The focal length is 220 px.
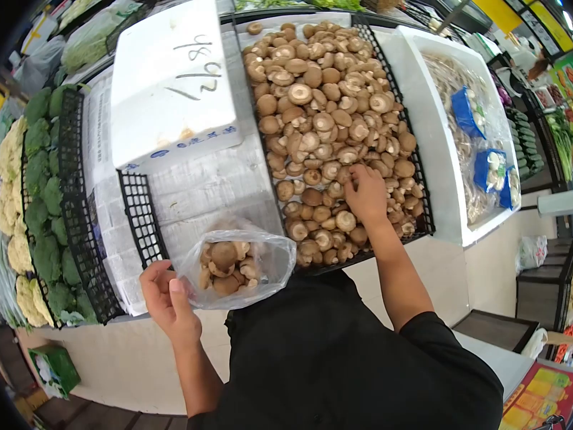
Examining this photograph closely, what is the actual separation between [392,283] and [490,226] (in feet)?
1.363

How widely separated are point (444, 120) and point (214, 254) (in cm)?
57.3

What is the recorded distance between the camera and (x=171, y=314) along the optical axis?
0.229 m

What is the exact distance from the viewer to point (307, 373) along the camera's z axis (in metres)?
0.195

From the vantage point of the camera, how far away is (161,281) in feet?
0.792

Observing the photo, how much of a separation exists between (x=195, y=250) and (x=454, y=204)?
0.554 meters

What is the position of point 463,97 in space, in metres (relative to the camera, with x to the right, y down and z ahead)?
(0.468, -0.324, 0.386)

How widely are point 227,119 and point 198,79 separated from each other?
109 millimetres

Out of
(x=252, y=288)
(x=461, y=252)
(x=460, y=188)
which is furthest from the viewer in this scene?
(x=461, y=252)

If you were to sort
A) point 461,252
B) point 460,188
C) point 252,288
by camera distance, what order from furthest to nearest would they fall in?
point 461,252 > point 460,188 > point 252,288

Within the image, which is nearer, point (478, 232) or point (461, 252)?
point (478, 232)

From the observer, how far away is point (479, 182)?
42.6 cm

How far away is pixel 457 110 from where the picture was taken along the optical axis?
0.394m

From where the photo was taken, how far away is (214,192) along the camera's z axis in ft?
1.721

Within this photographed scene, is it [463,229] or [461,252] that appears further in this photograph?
[461,252]

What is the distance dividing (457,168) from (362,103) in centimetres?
27.7

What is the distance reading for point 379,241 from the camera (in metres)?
0.399

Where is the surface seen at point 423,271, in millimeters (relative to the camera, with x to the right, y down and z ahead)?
(1036, 426, 1400)

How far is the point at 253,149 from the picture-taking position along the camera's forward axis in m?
0.535

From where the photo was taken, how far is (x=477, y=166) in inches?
16.52

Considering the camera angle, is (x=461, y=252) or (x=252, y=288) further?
(x=461, y=252)

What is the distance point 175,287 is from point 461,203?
1.920 ft

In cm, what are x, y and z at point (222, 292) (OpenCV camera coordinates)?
(-12.5, 14.9, 39.7)
